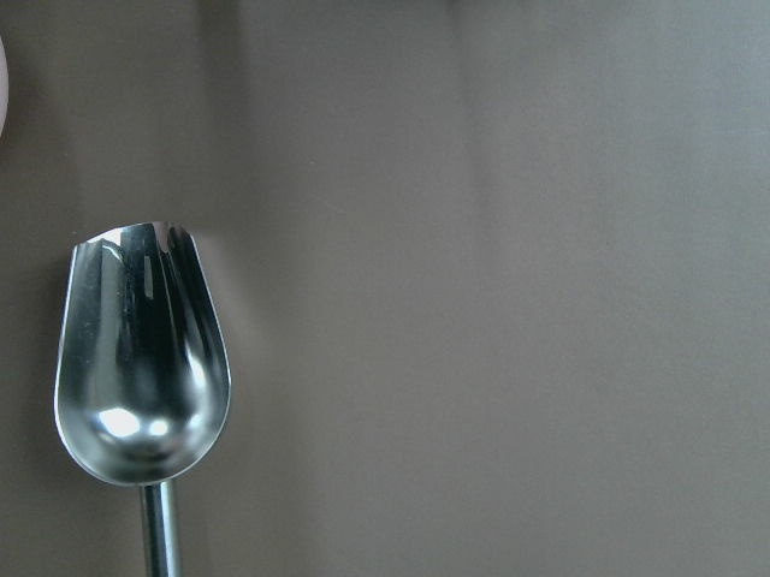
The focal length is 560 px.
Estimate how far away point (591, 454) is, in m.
0.343
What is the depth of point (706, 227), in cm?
33.5
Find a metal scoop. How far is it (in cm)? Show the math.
Pixel: (142, 373)
Opposite edges: (54, 399), (229, 399)
Span in the image = 229 − 54 = 175 px
True span ≈ 9.3 cm
Distance from the camera = focal length × true span ÷ span in the image = 560 × 9.3 ÷ 175 = 29.8 cm
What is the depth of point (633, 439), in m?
0.342
